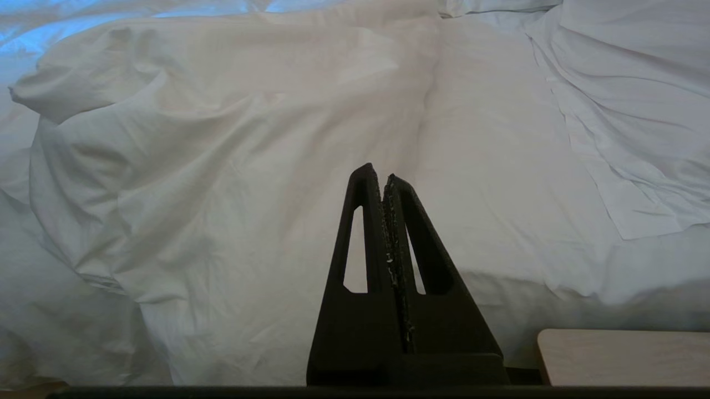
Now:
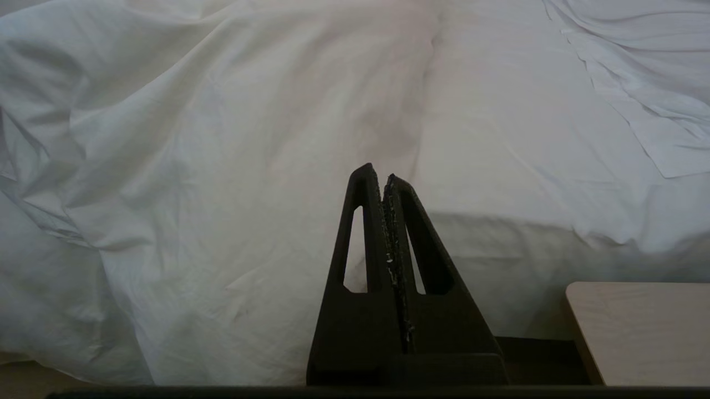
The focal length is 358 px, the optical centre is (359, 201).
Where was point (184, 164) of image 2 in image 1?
[213, 238]
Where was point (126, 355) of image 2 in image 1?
[152, 382]
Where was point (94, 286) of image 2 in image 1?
[127, 325]
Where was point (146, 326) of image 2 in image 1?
[180, 372]
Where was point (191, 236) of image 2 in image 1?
[218, 299]
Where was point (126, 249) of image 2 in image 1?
[161, 304]
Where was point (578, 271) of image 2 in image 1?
[549, 317]
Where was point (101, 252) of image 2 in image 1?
[140, 305]
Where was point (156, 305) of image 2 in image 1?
[189, 355]
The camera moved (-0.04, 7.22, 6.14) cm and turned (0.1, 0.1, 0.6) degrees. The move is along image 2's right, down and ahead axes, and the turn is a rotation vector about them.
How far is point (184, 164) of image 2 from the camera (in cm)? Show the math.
In image 1: (213, 238)
Lens distortion: small
With the camera's turn undone = (213, 238) rotated by (-0.1, -0.1, -0.6) degrees = (213, 240)
Shift in y = 240 - 164 = 76 px
Pixels from centre = 240 - 201 = 39 px
Depth = (focal length · move down - pixels from centre · move ahead) / shift = (358 · 7.22 - 39 · 6.14) / 76 = (2584.76 - 239.46) / 76 = 2345.3 / 76 = 30.9 cm
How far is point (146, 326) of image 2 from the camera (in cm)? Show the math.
In image 1: (180, 372)
Lens distortion: small
With the camera's turn undone = (180, 372) rotated by (-0.1, -0.1, -0.6) degrees = (181, 375)
Shift in y = 375 - 326 = 49 px
Pixels from centre = 375 - 201 = 174 px
Depth = (focal length · move down - pixels from centre · move ahead) / shift = (358 · 7.22 - 174 · 6.14) / 49 = (2584.76 - 1068.36) / 49 = 1516.4 / 49 = 30.9 cm
